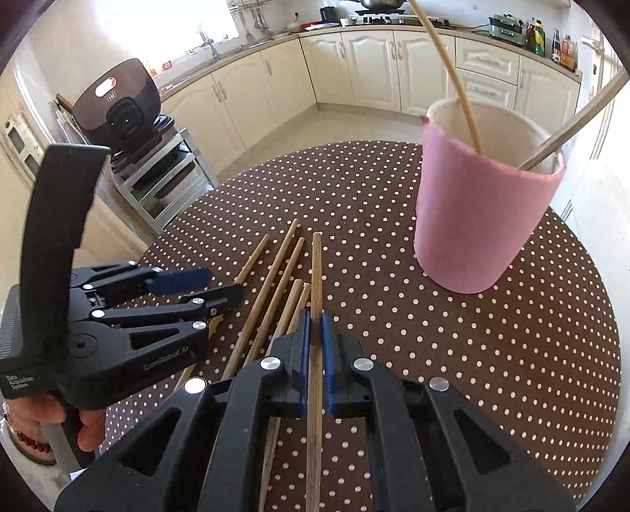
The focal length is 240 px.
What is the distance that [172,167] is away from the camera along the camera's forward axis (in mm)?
704

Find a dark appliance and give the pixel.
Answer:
(117, 102)

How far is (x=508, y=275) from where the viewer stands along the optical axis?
0.15m

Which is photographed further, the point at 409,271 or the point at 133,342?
the point at 409,271

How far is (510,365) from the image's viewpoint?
0.11m

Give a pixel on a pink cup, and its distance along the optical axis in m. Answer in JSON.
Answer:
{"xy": [480, 205], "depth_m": 0.093}

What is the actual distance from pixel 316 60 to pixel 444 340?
2.11m

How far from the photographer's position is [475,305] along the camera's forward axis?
5.67 inches

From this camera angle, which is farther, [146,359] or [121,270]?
[121,270]

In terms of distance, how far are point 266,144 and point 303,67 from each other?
30.20 inches

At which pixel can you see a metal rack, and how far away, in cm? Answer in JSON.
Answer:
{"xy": [165, 173], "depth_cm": 69.6}

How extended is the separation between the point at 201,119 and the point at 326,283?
4.927 ft

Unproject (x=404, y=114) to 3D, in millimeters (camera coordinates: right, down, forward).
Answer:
(674, -1054, 1501)

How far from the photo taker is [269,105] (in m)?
1.54

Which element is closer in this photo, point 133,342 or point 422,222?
point 133,342

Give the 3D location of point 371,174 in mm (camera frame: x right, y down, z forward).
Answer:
(61, -86, 240)

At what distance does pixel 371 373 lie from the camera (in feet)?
0.24

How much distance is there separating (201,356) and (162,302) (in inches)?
6.04

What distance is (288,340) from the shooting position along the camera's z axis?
95 millimetres

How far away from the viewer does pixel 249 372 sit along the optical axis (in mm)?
73
